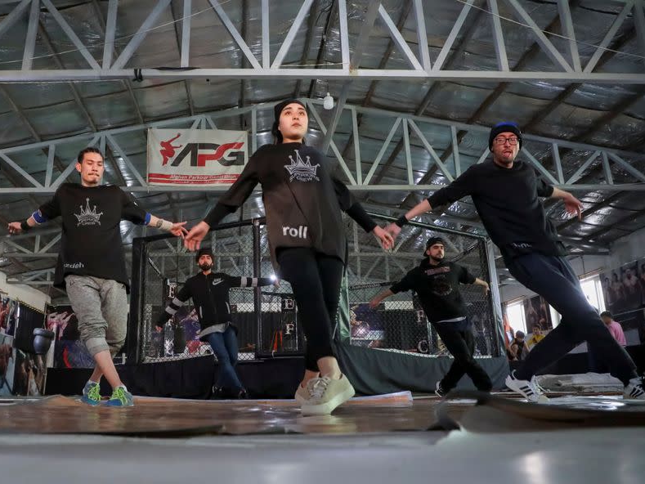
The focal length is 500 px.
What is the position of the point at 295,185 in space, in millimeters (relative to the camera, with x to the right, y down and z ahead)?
(-110, -228, 2055)

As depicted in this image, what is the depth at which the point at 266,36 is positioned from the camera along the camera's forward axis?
5911 millimetres

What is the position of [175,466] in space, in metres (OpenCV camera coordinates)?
(-0.15, 0.23, 0.52)

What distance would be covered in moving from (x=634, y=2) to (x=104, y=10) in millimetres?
6795

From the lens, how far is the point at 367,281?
1995 cm

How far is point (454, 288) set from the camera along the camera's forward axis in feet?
13.5

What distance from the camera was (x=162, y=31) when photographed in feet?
24.2

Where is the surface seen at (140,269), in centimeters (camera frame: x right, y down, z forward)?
(-197, 30, 545)

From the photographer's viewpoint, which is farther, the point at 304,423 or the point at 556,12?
the point at 556,12

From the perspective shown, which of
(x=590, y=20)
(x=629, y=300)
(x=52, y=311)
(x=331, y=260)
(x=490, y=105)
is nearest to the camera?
(x=331, y=260)

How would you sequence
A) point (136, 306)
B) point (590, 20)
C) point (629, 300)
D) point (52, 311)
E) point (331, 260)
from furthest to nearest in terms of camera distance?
point (52, 311), point (629, 300), point (590, 20), point (136, 306), point (331, 260)

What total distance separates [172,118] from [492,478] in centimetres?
1075

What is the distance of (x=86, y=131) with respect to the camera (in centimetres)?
941

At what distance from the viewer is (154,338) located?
679cm

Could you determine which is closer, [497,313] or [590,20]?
[497,313]

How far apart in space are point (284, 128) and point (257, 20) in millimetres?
6426

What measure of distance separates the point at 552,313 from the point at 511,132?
50.9 ft

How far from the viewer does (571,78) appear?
594 cm

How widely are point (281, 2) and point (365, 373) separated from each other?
5.73 m

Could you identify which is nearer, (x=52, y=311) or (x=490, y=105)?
(x=490, y=105)

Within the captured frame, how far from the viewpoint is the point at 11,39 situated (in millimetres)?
6640

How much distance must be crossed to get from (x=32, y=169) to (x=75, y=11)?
15.3ft

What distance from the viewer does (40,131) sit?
900cm
